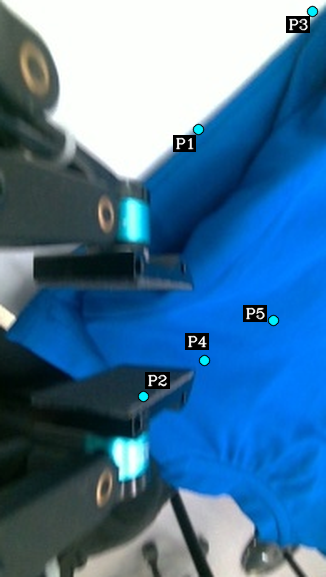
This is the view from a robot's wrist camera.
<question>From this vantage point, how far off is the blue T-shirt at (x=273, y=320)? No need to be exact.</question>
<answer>18 cm</answer>
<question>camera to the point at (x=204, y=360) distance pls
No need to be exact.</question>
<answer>17 cm</answer>
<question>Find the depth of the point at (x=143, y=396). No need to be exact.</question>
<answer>8 cm</answer>
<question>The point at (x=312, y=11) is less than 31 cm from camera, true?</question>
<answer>yep</answer>
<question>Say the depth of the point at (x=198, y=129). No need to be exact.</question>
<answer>13 cm</answer>
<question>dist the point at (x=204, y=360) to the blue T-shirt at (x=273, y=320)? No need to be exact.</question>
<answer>4 cm</answer>
